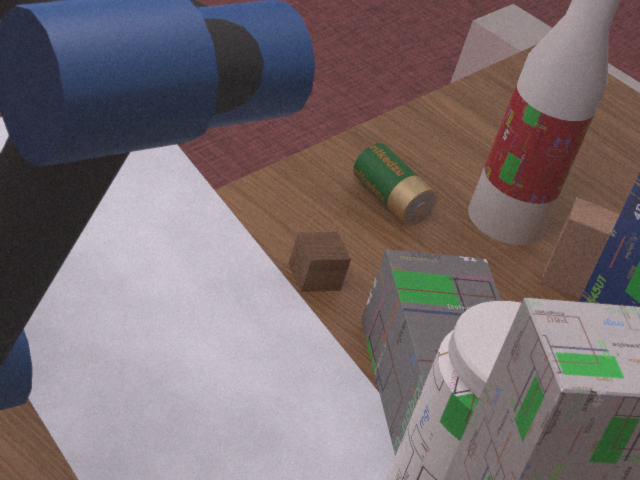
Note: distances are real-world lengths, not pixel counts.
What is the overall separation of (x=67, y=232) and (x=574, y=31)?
569 mm

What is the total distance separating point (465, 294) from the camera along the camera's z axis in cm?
95.9

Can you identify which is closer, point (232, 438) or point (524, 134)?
point (232, 438)

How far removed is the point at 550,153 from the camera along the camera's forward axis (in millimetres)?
1077

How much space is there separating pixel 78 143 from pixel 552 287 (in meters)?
0.67

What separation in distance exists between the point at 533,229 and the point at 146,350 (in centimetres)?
33.4

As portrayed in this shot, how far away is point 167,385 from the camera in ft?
3.02

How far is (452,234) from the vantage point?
3.672ft

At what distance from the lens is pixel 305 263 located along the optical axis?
1.01 m

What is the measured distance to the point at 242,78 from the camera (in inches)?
23.95

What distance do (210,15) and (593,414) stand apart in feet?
0.79

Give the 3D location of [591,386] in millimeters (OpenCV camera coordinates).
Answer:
(94, 51, 521)

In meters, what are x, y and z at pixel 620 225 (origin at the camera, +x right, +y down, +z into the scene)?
(0.186, -0.009, 0.931)

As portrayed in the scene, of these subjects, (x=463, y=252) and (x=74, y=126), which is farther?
(x=463, y=252)

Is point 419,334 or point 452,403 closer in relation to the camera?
point 452,403

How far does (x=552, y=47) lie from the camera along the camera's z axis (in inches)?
41.17

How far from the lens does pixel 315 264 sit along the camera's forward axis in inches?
39.72
